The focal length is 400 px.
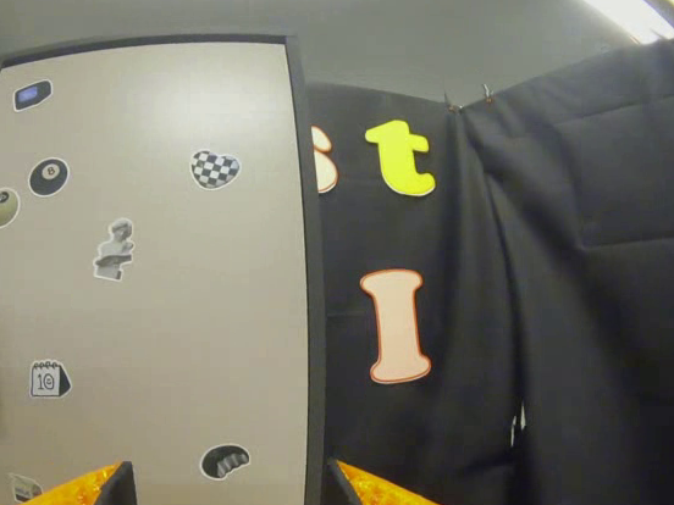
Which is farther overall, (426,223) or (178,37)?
(426,223)

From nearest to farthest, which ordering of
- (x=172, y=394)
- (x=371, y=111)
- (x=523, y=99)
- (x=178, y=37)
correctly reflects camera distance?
1. (x=172, y=394)
2. (x=178, y=37)
3. (x=523, y=99)
4. (x=371, y=111)

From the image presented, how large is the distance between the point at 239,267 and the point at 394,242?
0.713 meters

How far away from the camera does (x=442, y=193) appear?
110.5 cm

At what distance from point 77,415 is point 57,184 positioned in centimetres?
25.7

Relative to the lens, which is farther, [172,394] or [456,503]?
[456,503]

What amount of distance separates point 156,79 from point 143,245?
8.59 inches

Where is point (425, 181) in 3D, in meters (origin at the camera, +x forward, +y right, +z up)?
(1.103, 0.262, 0.235)

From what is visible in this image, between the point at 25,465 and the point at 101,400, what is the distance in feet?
0.422

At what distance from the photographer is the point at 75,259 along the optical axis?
0.297m

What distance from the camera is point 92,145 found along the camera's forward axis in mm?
324

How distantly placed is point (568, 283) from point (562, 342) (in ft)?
0.463

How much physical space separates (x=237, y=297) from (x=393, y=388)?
713mm

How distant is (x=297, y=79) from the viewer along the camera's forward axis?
0.405m

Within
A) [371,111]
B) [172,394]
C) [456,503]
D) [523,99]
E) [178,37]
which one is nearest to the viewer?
[172,394]

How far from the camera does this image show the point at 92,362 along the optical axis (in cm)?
28.3

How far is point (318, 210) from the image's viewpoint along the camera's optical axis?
0.375 meters

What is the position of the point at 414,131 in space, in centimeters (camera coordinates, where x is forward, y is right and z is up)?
(115.5, 25.6, 42.5)

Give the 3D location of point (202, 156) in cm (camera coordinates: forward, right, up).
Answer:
(35.4, -12.4, 10.9)

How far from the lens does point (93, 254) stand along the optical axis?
303 millimetres

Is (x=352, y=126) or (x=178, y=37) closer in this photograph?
(x=178, y=37)

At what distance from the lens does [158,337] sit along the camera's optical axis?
307 mm

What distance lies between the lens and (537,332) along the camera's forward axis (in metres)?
0.791
